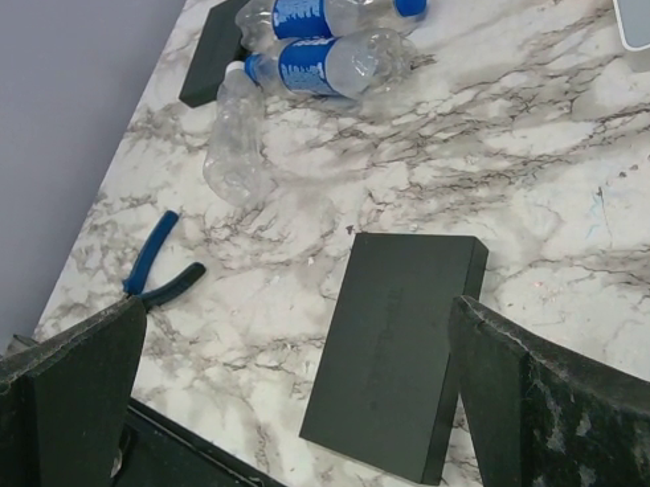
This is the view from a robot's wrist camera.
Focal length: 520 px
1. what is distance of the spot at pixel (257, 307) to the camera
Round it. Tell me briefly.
Maybe 48 cm.
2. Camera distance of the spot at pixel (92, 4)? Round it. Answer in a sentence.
It's roughly 81 cm from the lens.
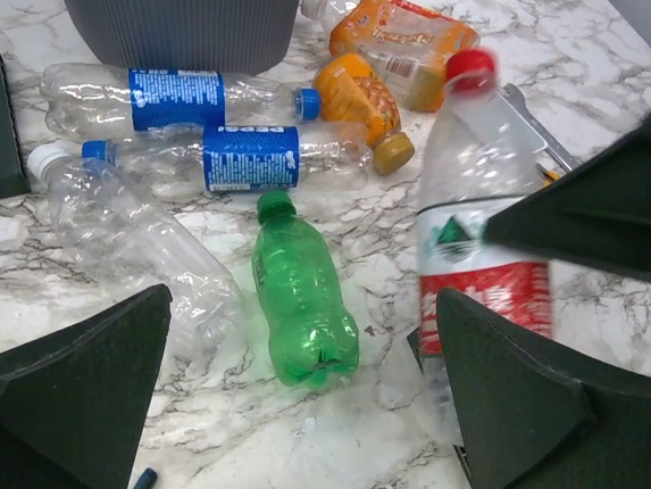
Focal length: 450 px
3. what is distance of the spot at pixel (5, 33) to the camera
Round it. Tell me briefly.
Maybe 43 cm.
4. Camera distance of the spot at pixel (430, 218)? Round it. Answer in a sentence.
It's roughly 25 cm from the lens.
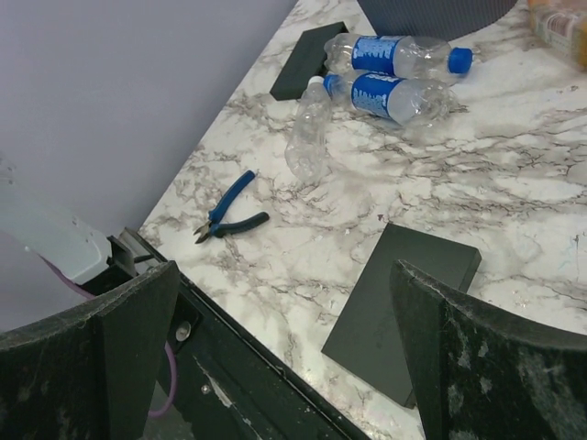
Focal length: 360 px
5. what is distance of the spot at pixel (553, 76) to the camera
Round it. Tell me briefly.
Maybe 40 cm.
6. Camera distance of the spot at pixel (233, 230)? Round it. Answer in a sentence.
It's roughly 57 cm from the lens.
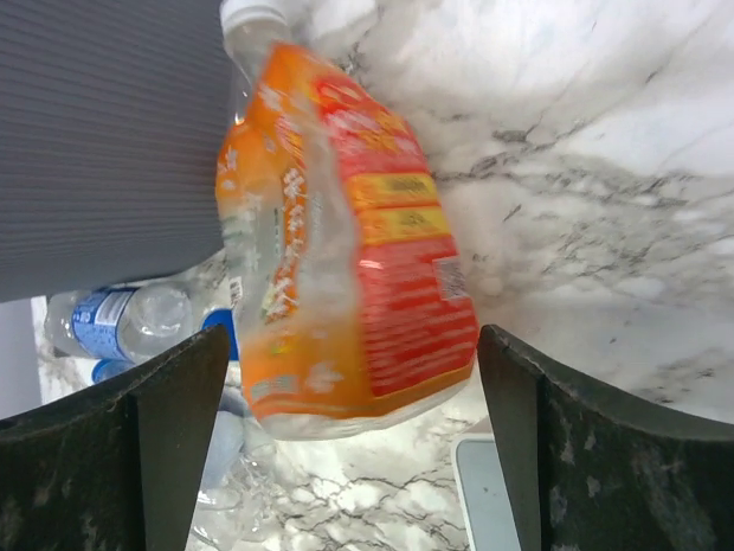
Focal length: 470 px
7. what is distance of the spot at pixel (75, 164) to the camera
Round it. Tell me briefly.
Maybe 21 cm.
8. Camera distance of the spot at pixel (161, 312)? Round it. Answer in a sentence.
It's roughly 30 cm from the lens.
